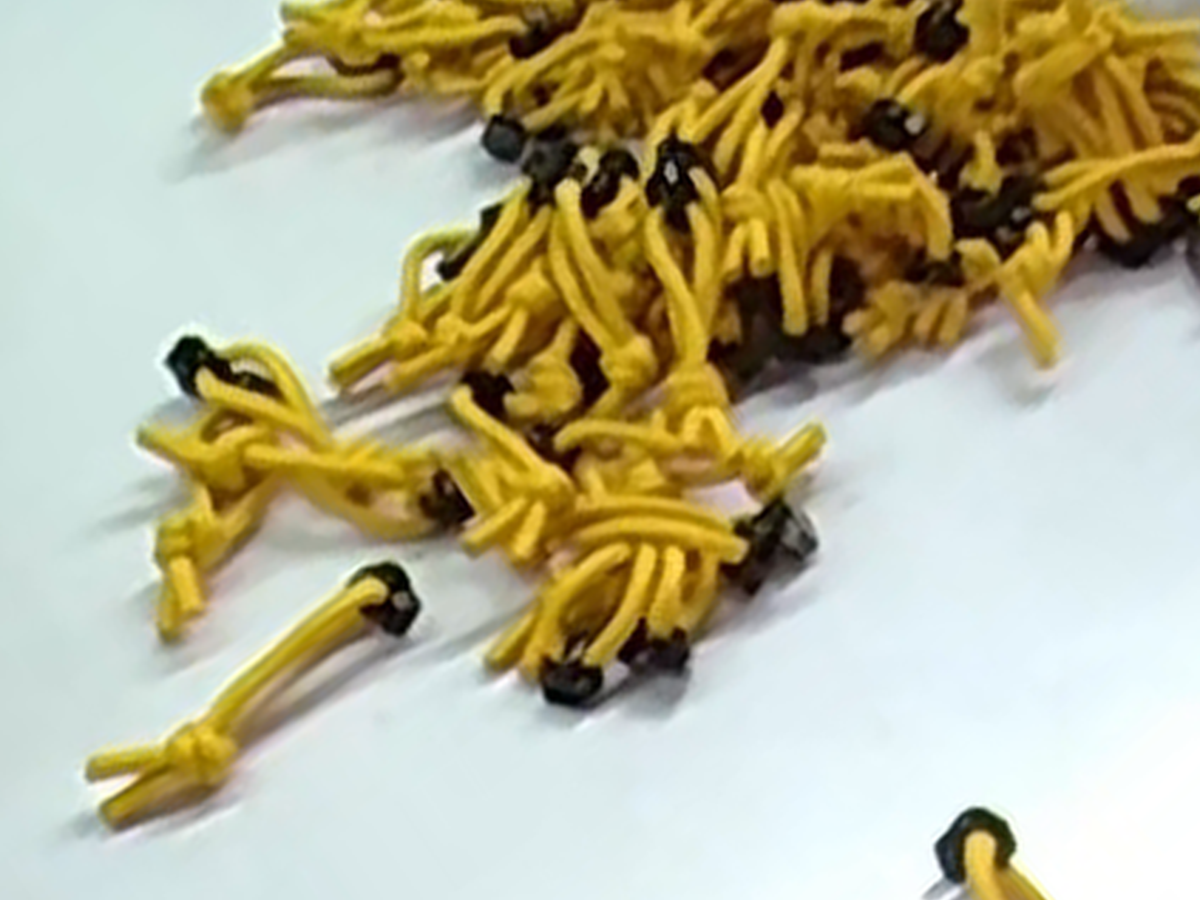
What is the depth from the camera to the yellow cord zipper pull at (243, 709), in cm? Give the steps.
Edge pixels: (99, 813), (416, 590)
Real size parallel to the image plane: about 6.5 cm
Size in pixels = sqrt((416 - 99)^2 + (813 - 590)^2) = 388 px
Focal length: about 2080 px
Distance = focal length * real size / size in pixels = 2080 * 6.5 / 388 = 34.8 cm
